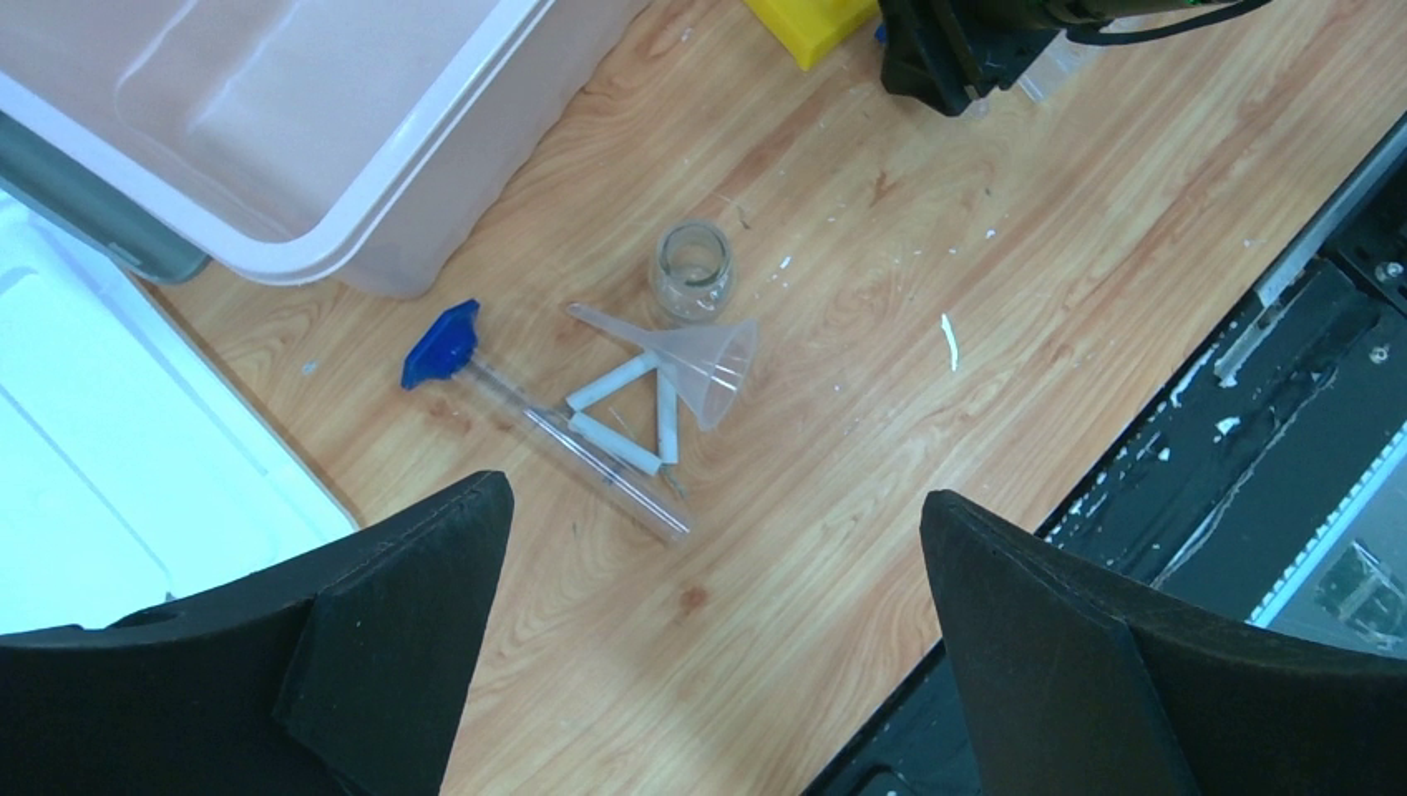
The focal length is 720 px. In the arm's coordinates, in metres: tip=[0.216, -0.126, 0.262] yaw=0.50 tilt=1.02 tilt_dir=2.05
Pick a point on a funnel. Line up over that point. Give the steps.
Funnel: pixel (705, 357)
Spot straight below the gripper: (696, 505)
Offset right in the image ≈ 0.003 m
Offset up in the image ≈ 0.080 m
Image right, in the arm's axes = (cos(yaw), sin(yaw)) = (cos(0.50), sin(0.50)) = (0.878, 0.479)
Image up, in the arm's axes = (-sin(yaw), cos(yaw)) = (-0.479, 0.878)
Move = offset right × image right + offset up × image up = 0.003 × (0.878, 0.479) + 0.080 × (-0.479, 0.878) = (-0.036, 0.072) m
New position = tip + move = (0.216, -0.126) + (-0.036, 0.072) = (0.180, -0.054) m
Length of the move = √((-0.036)² + 0.072²) = 0.080 m
Lined up before the move (within 0.02 m)? 0.080 ≥ 0.02, so no
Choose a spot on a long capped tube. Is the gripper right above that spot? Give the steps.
Long capped tube: pixel (564, 443)
Spot straight below the gripper: (696, 505)
Offset right in the image ≈ -0.072 m
Offset up in the image ≈ 0.031 m
Image right, in the arm's axes = (cos(yaw), sin(yaw)) = (cos(0.50), sin(0.50)) = (0.878, 0.479)
Image up, in the arm's axes = (-sin(yaw), cos(yaw)) = (-0.479, 0.878)
Move = offset right × image right + offset up × image up = -0.072 × (0.878, 0.479) + 0.031 × (-0.479, 0.878) = (-0.078, -0.007) m
New position = tip + move = (0.216, -0.126) + (-0.078, -0.007) = (0.138, -0.133) m
Length of the move = √((-0.078)² + (-0.007)²) = 0.078 m
Lined up (within 0.02 m)? 0.078 ≥ 0.02, so no
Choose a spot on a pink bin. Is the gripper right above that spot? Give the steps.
Pink bin: pixel (481, 158)
Spot straight below the gripper: (696, 505)
Offset right in the image ≈ -0.107 m
Offset up in the image ≈ 0.160 m
Image right, in the arm's axes = (cos(yaw), sin(yaw)) = (cos(0.50), sin(0.50)) = (0.878, 0.479)
Image up, in the arm's axes = (-sin(yaw), cos(yaw)) = (-0.479, 0.878)
Move = offset right × image right + offset up × image up = -0.107 × (0.878, 0.479) + 0.160 × (-0.479, 0.878) = (-0.171, 0.089) m
New position = tip + move = (0.216, -0.126) + (-0.171, 0.089) = (0.045, -0.037) m
Length of the move = √((-0.171)² + 0.089²) = 0.193 m
Lined up (within 0.02 m)? 0.193 ≥ 0.02, so no
